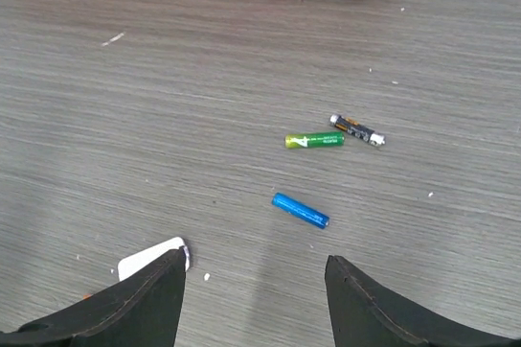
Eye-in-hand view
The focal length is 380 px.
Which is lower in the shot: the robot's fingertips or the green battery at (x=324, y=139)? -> The robot's fingertips.
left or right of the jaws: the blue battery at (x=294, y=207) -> Right.
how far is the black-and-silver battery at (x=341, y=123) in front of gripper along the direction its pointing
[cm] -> 14.9 cm.
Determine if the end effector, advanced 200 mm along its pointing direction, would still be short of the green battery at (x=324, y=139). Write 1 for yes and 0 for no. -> 0
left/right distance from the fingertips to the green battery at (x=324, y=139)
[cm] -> Right 4.9 cm.
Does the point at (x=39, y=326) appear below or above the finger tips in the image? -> Below.
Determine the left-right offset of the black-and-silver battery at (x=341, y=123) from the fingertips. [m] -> Right 0.061 m.
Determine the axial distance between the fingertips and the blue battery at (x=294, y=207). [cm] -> 9.7 cm.
